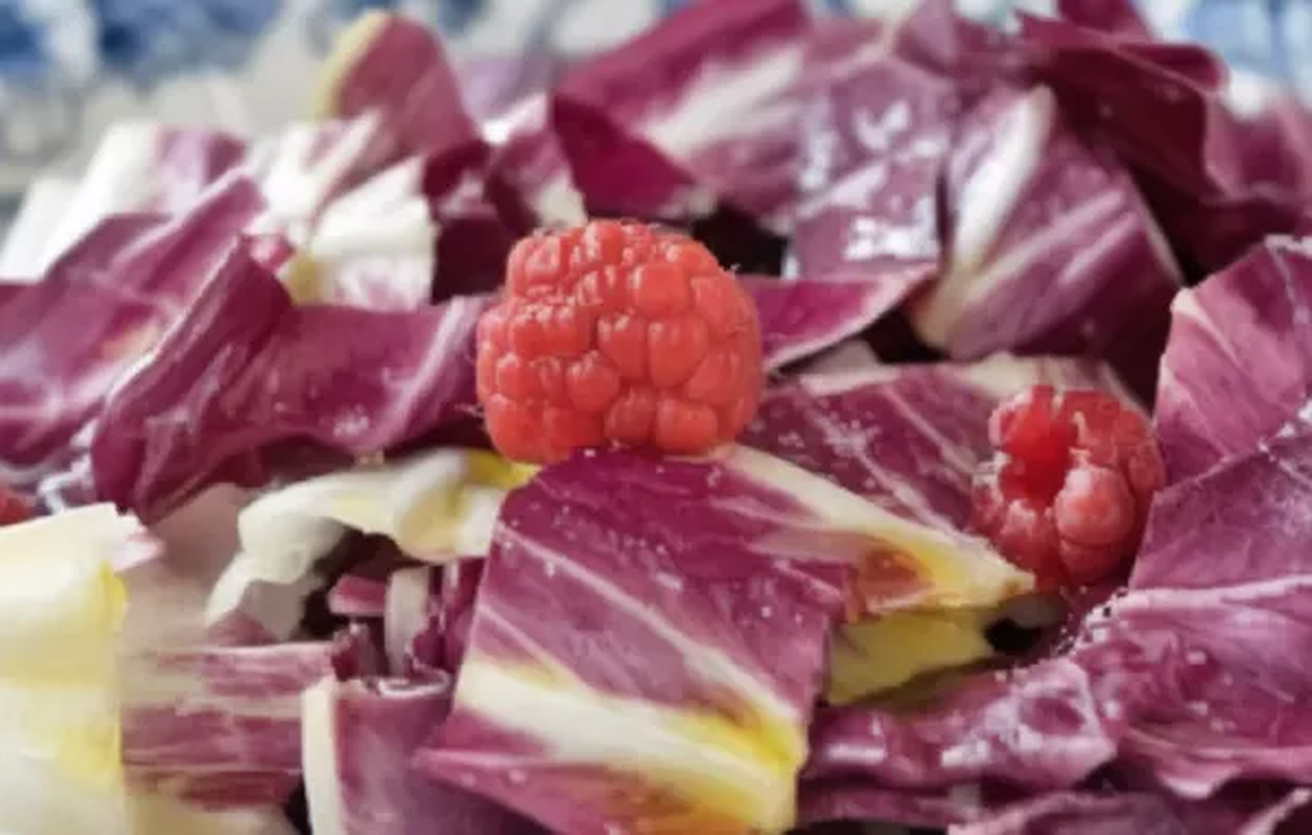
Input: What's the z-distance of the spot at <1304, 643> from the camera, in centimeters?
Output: 21.2 cm
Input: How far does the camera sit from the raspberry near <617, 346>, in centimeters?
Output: 21.5 cm
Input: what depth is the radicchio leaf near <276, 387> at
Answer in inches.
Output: 9.4 in
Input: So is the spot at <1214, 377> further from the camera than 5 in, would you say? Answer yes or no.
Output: Yes
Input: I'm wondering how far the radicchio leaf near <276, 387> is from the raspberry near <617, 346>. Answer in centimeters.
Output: 3.6 cm
